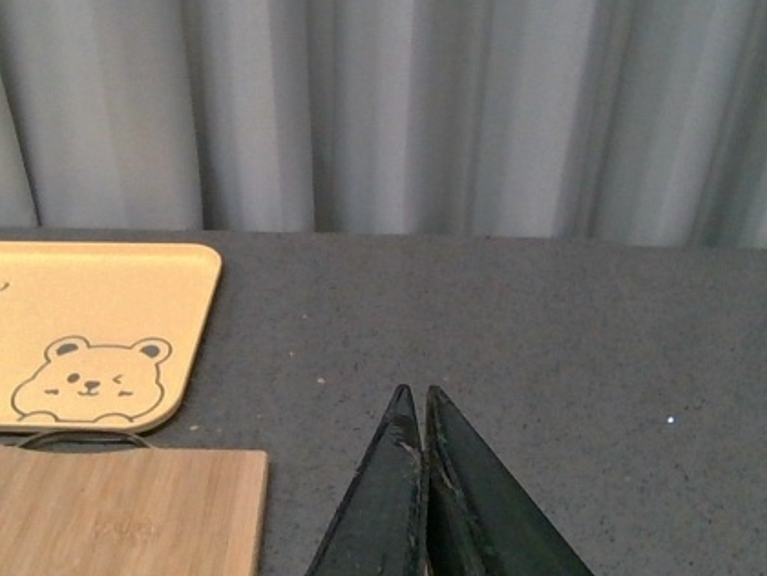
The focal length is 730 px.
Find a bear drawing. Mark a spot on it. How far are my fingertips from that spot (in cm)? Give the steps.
Where the fingertips would meet: pixel (396, 404), depth ≈ 10.0 cm
Bear drawing: pixel (88, 383), depth ≈ 51.9 cm
Forward = object depth - fingertip depth = 51.9 - 10.0 = 41.9 cm
Right of the fingertips ≈ -18.7 cm
Down from the fingertips ≈ 7.9 cm
Straight-line distance = sqrt(forward^2 + right^2 + down^2) = sqrt(41.9^2 + (-18.7)^2 + 7.9^2) = 46.6 cm
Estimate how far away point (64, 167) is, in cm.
69.3
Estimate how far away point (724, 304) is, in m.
0.61
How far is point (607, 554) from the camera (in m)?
0.40
